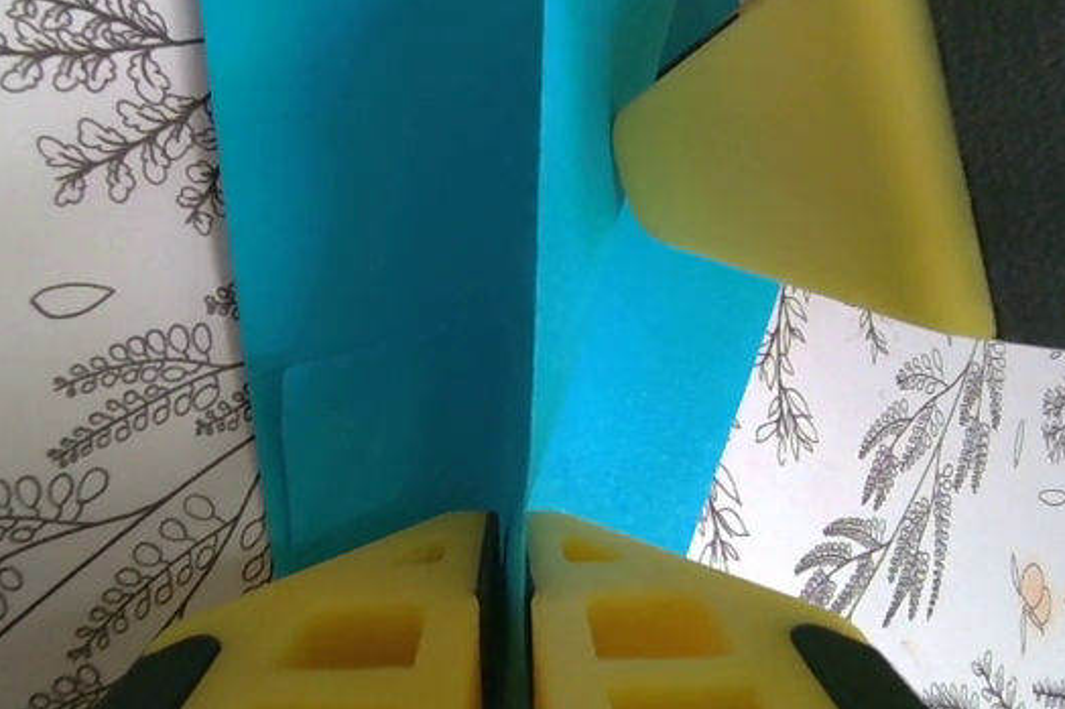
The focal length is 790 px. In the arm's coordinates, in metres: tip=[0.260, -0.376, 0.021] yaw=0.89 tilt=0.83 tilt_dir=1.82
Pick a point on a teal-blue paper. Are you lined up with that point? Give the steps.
Teal-blue paper: at (427, 29)
Where the gripper would land if lowered straight down: (487, 539)
Error right in the image ≈ -0.010 m
Error up in the image ≈ 0.064 m
Image right, in the arm's axes = (cos(yaw), sin(yaw)) = (cos(0.89), sin(0.89)) = (0.629, 0.777)
Image up, in the arm's axes = (-sin(yaw), cos(yaw)) = (-0.777, 0.629)
Move = error right * image right + error up * image up = -0.010 * (0.629, 0.777) + 0.064 * (-0.777, 0.629) = (-0.056, 0.032) m
New position = tip + move = (0.260, -0.376) + (-0.056, 0.032) = (0.204, -0.344) m
Length of the move = sqrt((-0.056)^2 + 0.032^2) = 0.064 m
Lined up (within 0.02 m)? 0.064 >= 0.02, so no
